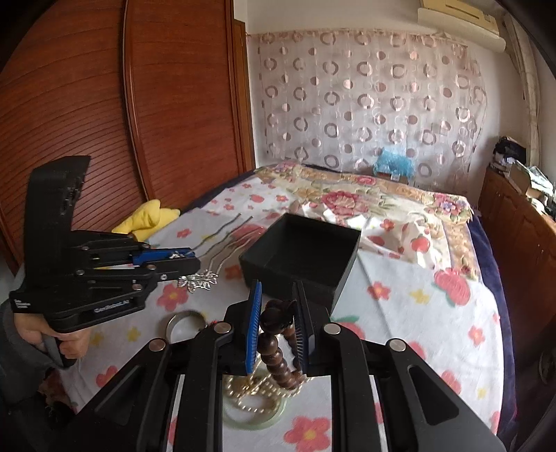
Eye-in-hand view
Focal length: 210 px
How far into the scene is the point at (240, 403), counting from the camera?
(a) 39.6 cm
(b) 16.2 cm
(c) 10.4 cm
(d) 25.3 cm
b

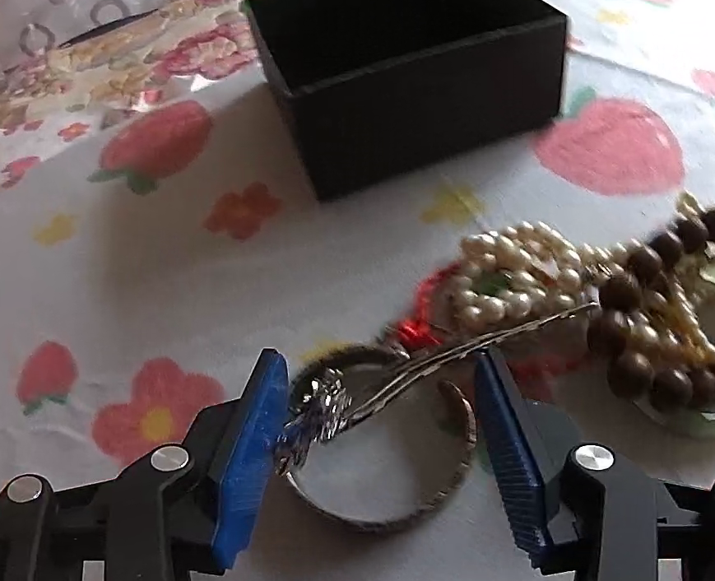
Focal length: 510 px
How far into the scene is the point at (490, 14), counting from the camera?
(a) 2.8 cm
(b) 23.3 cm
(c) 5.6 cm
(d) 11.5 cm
b

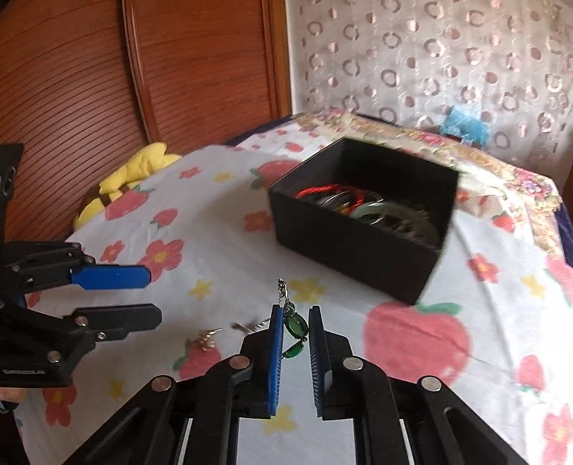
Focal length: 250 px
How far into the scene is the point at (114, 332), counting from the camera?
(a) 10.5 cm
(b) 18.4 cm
a

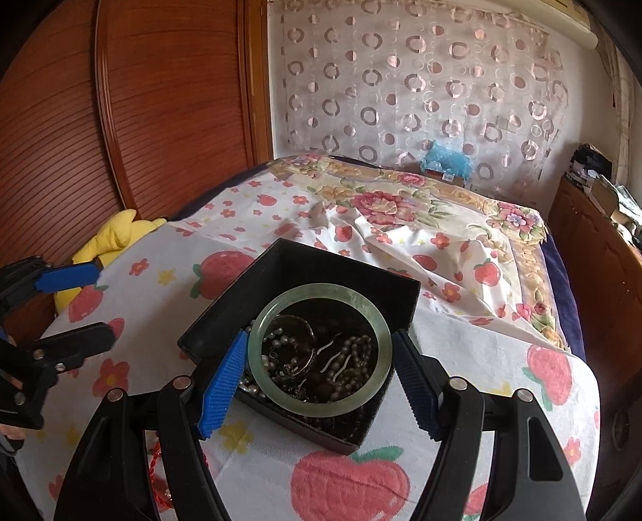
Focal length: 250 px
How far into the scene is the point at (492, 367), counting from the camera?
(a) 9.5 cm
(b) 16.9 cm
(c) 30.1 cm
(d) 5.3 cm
b

